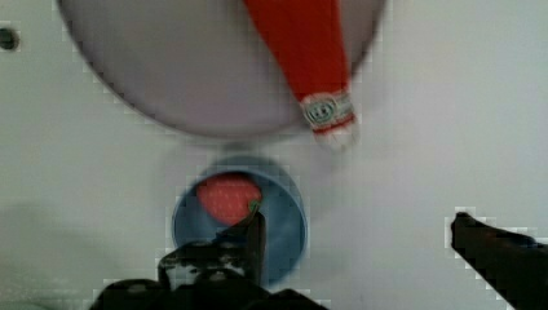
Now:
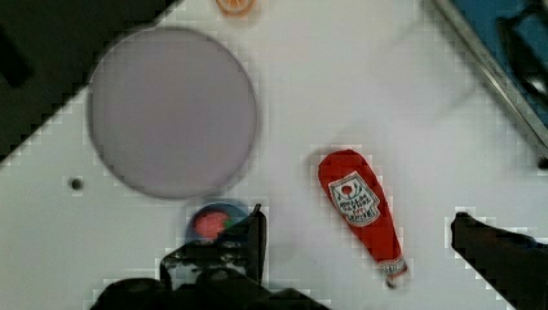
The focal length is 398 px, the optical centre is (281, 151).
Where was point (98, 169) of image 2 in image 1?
out of view
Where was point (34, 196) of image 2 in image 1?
out of view
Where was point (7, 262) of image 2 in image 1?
out of view
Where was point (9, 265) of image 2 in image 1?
out of view
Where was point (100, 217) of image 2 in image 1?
out of view
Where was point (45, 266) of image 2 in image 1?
out of view
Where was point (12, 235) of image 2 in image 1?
out of view
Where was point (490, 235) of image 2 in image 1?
on the gripper
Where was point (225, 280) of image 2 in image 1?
on the gripper
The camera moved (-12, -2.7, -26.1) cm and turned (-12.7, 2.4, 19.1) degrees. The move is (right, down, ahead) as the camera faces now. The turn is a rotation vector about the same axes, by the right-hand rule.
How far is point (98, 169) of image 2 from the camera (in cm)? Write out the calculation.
In image 1: out of view, so can't triangulate
Estimated depth: about 56.8 cm
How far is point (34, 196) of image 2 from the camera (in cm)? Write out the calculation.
In image 1: out of view, so can't triangulate
Estimated depth: about 56.6 cm
